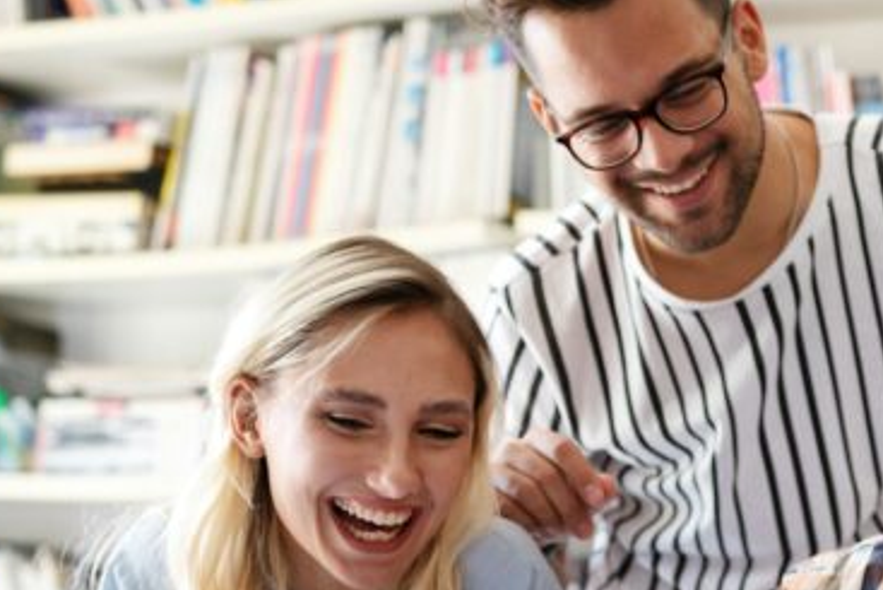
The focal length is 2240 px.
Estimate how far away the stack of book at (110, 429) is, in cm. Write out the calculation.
Edge pixels: (35, 419), (209, 425)
Physical size ≈ 28.1 cm
Apparent size = √((209 − 35)² + (425 − 419)²) = 174 px
Distance from the camera = focal length × physical size ÷ apparent size = 2240 × 28.1 ÷ 174 = 361.7 cm
